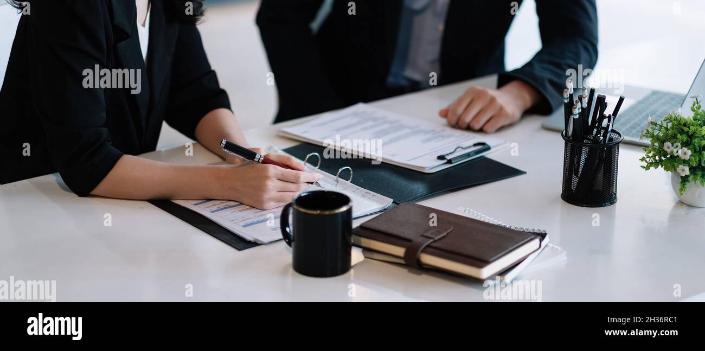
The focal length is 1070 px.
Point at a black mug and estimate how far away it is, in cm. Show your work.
Pixel: (319, 233)
Opposite edges: (315, 191), (324, 276)
Size in pixels = √((324 − 315)² + (276 − 191)²) = 85 px
True size ≈ 9.6 cm
Distance = focal length × true size / size in pixels = 1070 × 9.6 / 85 = 120.8 cm
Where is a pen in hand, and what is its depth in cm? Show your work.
Pixel: (253, 157)
Opposite edges: (220, 143), (322, 186)
Size in pixels = √((322 − 220)² + (186 − 143)²) = 111 px
True size ≈ 14.2 cm
Distance = focal length × true size / size in pixels = 1070 × 14.2 / 111 = 136.9 cm
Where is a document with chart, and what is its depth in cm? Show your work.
Pixel: (391, 137)
Opposite edges: (281, 129), (503, 146)
Size in pixels = √((503 − 281)² + (146 − 129)²) = 223 px
True size ≈ 33.5 cm
Distance = focal length × true size / size in pixels = 1070 × 33.5 / 223 = 160.7 cm
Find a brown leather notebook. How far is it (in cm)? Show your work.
Pixel: (446, 240)
Opposite edges: (354, 229), (537, 249)
Size in pixels = √((537 − 354)² + (249 − 229)²) = 184 px
True size ≈ 20.9 cm
Distance = focal length × true size / size in pixels = 1070 × 20.9 / 184 = 121.5 cm
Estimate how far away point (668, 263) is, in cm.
124.0
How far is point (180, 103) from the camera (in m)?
1.670
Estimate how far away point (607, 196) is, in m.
1.375
